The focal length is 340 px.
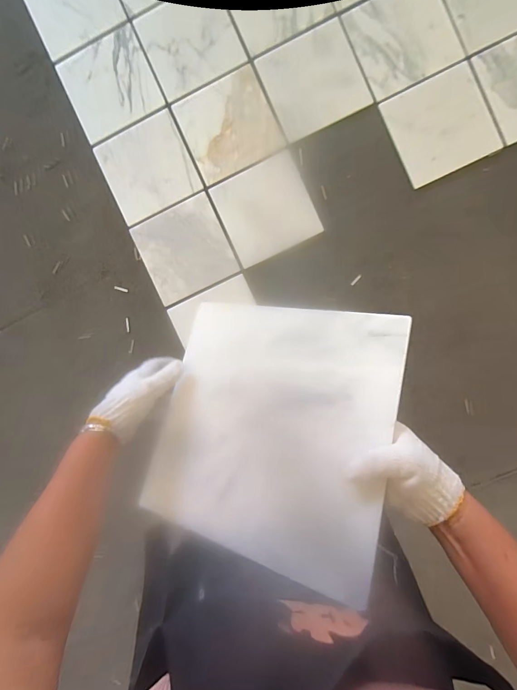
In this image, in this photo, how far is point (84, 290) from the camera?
46.50 inches

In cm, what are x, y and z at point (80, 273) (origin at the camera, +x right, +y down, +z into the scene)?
(-62.6, -25.2, 117.9)

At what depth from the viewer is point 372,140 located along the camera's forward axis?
112.9 centimetres

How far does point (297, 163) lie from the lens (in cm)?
109.9

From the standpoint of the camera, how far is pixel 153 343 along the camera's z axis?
1182 mm

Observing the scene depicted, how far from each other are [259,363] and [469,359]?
3.926 feet

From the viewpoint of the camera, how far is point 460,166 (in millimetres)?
1118

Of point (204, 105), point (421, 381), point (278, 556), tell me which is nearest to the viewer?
point (278, 556)

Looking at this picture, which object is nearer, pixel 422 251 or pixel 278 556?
pixel 278 556

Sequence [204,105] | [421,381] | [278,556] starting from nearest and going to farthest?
[278,556]
[204,105]
[421,381]

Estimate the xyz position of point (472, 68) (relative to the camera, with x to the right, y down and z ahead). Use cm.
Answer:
(67.2, -86.8, 106.3)

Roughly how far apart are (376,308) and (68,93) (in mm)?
1296

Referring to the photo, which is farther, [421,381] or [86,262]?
[421,381]

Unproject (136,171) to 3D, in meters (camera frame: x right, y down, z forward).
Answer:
(-0.415, -0.590, 1.145)

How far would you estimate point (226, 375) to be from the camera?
0.471 meters

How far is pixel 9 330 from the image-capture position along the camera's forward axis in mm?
1258

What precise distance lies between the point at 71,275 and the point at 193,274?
0.429 metres

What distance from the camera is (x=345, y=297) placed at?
1229 millimetres

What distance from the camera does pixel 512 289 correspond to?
45.88 inches

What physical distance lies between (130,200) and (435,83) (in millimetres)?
1061

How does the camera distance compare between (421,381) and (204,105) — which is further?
(421,381)

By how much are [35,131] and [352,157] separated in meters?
1.081

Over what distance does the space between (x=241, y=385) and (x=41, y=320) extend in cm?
103.8
